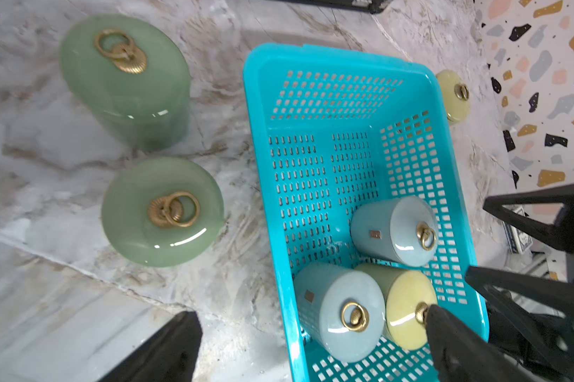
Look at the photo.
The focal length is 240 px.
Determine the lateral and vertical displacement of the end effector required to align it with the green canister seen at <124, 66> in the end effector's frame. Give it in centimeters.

13 centimeters left, 8 centimeters up

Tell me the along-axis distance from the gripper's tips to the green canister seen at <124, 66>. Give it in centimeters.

12 centimeters

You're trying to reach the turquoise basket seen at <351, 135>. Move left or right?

Right

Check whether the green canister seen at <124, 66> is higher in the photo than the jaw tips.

Yes

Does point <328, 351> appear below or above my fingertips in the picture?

Below

